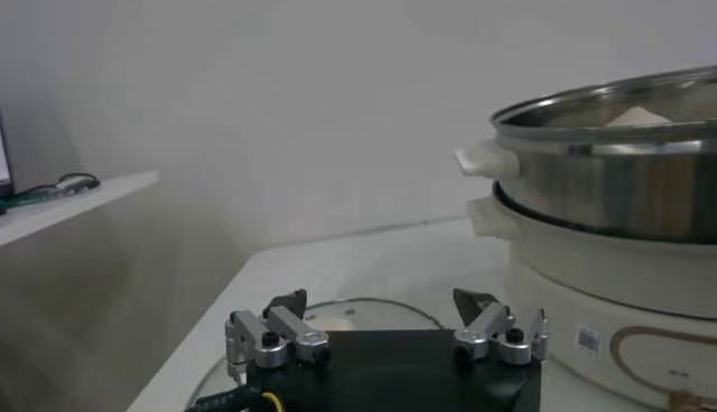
Prompt: How far does the camera sit from the lid at (359, 311)?
Response: ~46.9 centimetres

Prompt: what is distance of the steamer at (611, 190) to the camera
Response: ~23.2 centimetres

Prompt: Could you estimate how far point (91, 218) is from the camera?
Response: ~78.8 centimetres

Prompt: Need to know the nearer one: point (163, 215) or point (344, 29).
Response: Point (344, 29)

Prompt: What is the distance between the camera and point (404, 291)?
Response: ~50.7 centimetres

Prompt: the depth at point (390, 165)?
Response: ~69.0 centimetres

Prompt: Let me know whether point (566, 43) is farther from the camera than 26 centimetres. Yes or no?
Response: Yes

